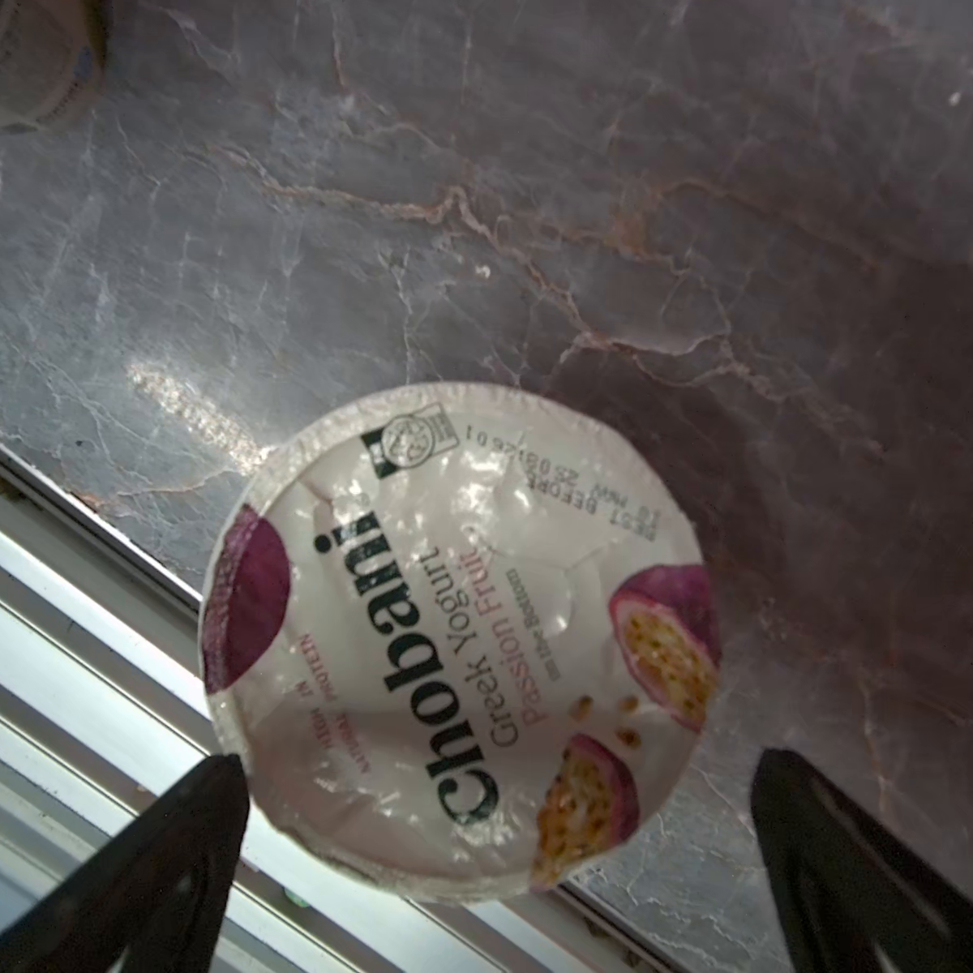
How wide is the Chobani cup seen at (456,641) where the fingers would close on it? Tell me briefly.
Close to 8.2 cm.
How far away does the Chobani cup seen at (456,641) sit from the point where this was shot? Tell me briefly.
9.0 cm or so.
